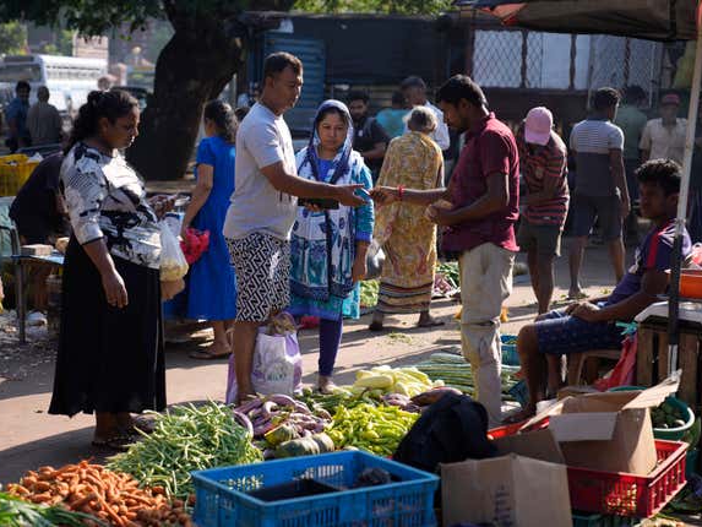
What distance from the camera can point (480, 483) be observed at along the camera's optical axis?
4.49 metres

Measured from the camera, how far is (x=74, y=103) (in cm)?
4365

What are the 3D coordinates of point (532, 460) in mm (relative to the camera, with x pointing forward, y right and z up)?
(4439, 711, -771)

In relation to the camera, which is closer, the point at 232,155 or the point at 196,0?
the point at 232,155

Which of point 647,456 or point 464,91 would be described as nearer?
point 647,456

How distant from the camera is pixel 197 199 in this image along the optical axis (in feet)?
27.2

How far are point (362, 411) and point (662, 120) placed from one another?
338 inches

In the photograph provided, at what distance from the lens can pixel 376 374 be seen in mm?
6885

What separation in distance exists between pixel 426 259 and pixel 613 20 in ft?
12.6

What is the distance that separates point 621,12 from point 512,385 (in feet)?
8.24

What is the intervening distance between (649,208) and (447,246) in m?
1.13

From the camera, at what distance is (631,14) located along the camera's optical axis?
5.95m

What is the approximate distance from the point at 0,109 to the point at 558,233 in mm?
26657

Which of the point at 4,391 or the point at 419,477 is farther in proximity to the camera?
the point at 4,391

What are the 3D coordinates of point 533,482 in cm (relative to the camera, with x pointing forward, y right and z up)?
(444, 71, -86)

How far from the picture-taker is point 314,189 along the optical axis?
6.15 meters

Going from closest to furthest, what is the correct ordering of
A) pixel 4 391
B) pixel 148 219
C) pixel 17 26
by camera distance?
pixel 148 219 < pixel 4 391 < pixel 17 26

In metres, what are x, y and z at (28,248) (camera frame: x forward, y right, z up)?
(8.56, -2.45, 0.12)

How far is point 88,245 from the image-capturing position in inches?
222

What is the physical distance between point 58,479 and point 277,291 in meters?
2.02

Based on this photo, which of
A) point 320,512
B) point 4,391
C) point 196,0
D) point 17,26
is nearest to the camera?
point 320,512

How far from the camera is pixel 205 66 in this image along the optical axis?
828 inches

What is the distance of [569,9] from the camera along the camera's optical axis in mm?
5972
